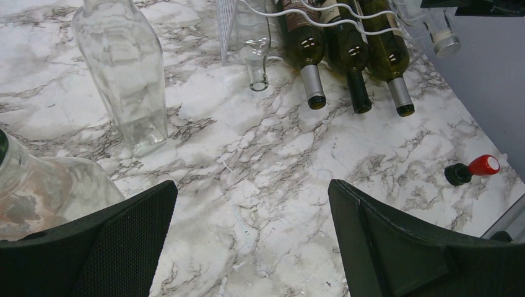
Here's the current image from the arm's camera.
To widen the gap between the wine bottle at (347, 46) and the short bottle at (33, 179) by nudging only the short bottle at (33, 179), which side of the short bottle at (33, 179) do you touch, left or right, in the camera's view?
right
To approach the short bottle at (33, 179) from its side facing toward the gripper, should you come in from the right or left, in the camera's view?
right
In standard image coordinates, is the x value of the wine bottle at (347, 46) greater than half the image width?
yes
